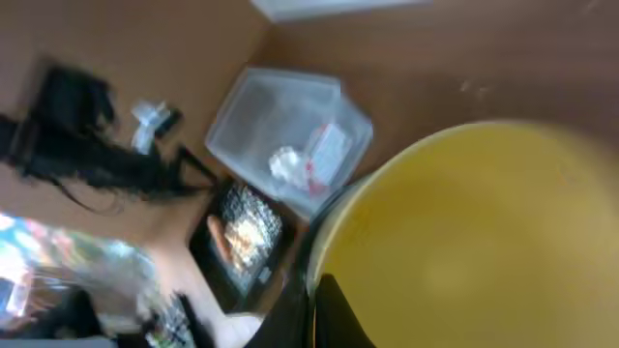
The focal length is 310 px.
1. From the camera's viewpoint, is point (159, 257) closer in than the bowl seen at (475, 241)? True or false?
false
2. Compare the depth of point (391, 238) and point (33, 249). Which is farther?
point (33, 249)
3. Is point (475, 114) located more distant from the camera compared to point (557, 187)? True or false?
true
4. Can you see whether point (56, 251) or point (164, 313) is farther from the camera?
point (56, 251)
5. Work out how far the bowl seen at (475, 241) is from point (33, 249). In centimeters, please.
about 299.1 cm
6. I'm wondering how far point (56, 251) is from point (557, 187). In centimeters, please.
about 301.1 cm
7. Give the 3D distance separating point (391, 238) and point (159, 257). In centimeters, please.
about 89.9 cm
